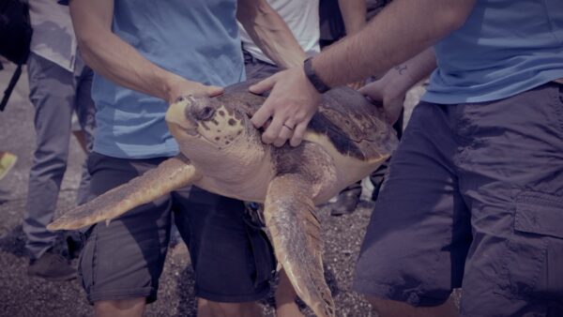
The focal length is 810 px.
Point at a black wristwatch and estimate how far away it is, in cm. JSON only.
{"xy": [314, 77], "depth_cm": 154.8}
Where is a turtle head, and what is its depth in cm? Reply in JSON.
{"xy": [205, 121], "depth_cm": 152.2}
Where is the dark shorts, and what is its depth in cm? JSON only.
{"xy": [148, 239], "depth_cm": 173.1}
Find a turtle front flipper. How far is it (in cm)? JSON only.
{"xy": [129, 195], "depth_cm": 157.0}
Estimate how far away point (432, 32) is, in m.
1.435
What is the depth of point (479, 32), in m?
1.508
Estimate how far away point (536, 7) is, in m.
1.452
